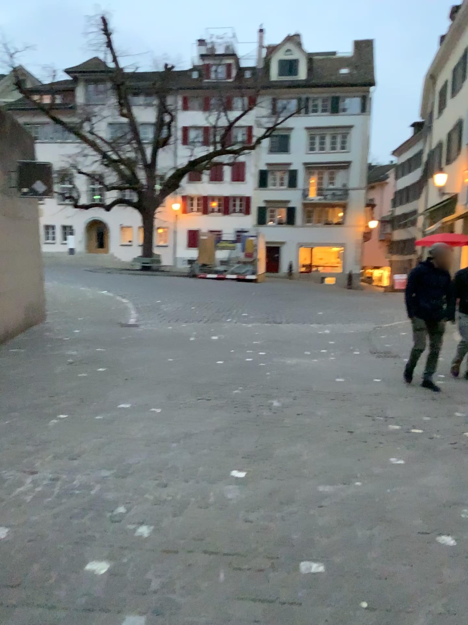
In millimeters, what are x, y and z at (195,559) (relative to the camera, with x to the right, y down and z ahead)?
(-173, 1153, 2346)

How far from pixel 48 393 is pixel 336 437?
2623 millimetres

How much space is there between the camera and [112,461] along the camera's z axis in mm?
3381

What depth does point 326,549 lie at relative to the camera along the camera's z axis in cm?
249

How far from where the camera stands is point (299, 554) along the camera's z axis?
8.00 ft

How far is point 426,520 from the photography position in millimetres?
2857

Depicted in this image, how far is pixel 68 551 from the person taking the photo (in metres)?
2.34

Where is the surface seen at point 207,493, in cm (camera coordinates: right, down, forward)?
(-15, 110, 302)

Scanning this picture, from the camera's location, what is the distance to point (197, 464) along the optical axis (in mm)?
3432

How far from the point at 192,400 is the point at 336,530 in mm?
2380

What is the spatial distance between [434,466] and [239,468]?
4.61 feet

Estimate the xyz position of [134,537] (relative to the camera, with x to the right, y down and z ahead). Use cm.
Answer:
(-48, 112, 249)

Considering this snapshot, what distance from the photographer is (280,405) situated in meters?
4.87

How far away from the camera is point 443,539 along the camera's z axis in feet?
8.71

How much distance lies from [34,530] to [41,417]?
1.75 m

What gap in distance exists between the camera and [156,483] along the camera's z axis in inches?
122
